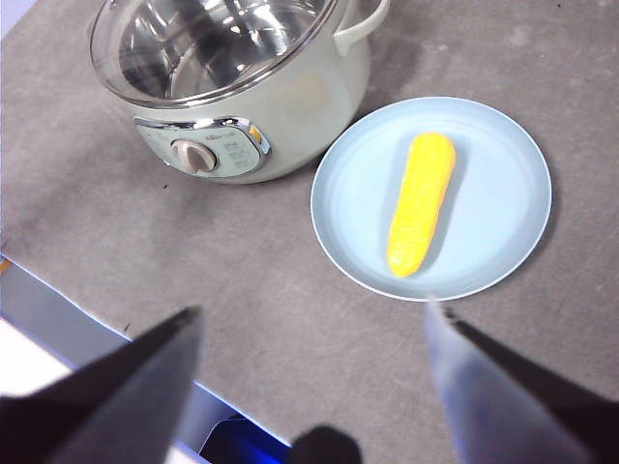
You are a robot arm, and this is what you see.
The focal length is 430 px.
Operator: How far in front of the tool tip does the yellow corn @ [430, 161] sit along the approach axis, ignoring sideways offset? Reply in plain English.
Robot: Close to 248 millimeters.
Operator: If I want the fingers aimed exactly at the lid @ [162, 53], how do I shift them without going forward? Reply in plain English.
Robot: 159 millimeters left and 79 millimeters up to line up with the lid @ [162, 53].
Operator: What forward advance puts the fingertips level with the lid @ [162, 53]? Reply in plain English.
Robot: It's 373 millimeters.
Operator: How much do the fingers need to go left or right to get in line with the plate @ [495, 212]? Reply in plain English.
Robot: Maybe 152 millimeters right.
Operator: Tell me the sideways distance I'd have to cover to line up with the yellow corn @ [430, 161]. Reply in plain English.
Robot: From here, 96 millimeters right.
